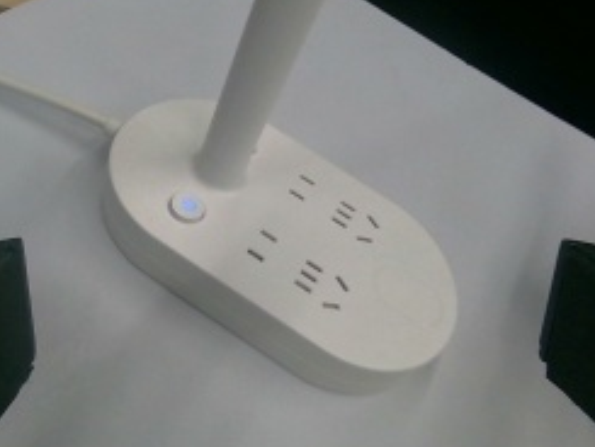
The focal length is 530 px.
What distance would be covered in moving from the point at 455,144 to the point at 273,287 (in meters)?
0.216

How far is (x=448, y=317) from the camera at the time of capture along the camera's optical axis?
249mm

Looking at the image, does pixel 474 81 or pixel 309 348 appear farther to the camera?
pixel 474 81

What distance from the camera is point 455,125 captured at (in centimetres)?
39.7

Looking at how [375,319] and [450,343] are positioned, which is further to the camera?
[450,343]

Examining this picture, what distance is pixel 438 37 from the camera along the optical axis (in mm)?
548

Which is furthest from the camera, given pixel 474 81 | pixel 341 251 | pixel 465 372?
pixel 474 81

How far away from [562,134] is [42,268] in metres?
0.400

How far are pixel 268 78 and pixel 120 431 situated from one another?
144 mm

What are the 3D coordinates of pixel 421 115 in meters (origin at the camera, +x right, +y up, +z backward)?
(0.087, 0.077, -0.389)

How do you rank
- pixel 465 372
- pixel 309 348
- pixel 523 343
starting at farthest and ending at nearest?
pixel 523 343 > pixel 465 372 > pixel 309 348

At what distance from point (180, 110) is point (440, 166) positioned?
184mm

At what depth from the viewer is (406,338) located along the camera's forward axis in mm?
233

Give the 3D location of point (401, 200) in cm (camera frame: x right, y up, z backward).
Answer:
(6.2, 1.4, -33.0)

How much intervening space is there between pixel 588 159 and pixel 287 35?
1.126 feet

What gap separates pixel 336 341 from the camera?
219 millimetres

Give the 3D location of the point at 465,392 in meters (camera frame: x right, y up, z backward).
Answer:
(0.081, -0.082, -0.267)

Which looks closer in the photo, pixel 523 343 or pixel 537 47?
pixel 523 343

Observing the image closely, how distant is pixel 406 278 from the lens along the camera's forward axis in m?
0.253

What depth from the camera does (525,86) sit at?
558mm

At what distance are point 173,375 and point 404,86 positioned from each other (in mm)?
282

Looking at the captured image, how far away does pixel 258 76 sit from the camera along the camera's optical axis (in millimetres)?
193

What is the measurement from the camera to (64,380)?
19.7 centimetres
